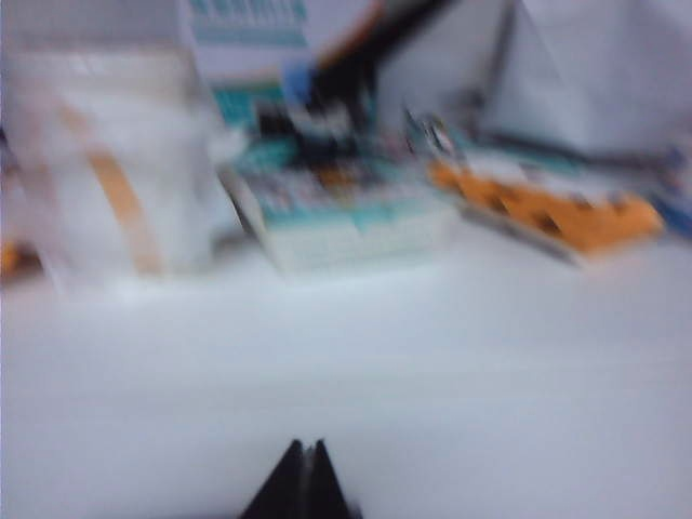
Prompt: I'd like the distance from the camera to the teal-and-white box at (346, 222). (Unit: mm) Number only.
Response: 282

Prompt: Report the point-to-point distance between the pale translucent container at (102, 161) and pixel (176, 212). (Unit: mm) Number only.
Response: 45

Prompt: What is the depth value of pixel (66, 218)? (Unit: mm) Number only.
Response: 248

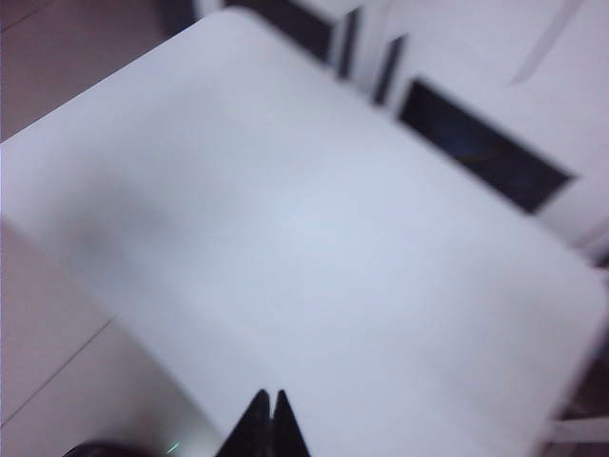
Prompt: I'd like the distance from the camera to pixel (69, 237). (Unit: mm) Number only.
Response: 524

Prompt: Report the point-to-point distance between pixel (561, 17) and pixel (259, 360). (Unit: mm) Number only.
Response: 472

Prompt: What is the depth value of the table at (304, 248)? (Unit: mm) Number only.
Response: 541

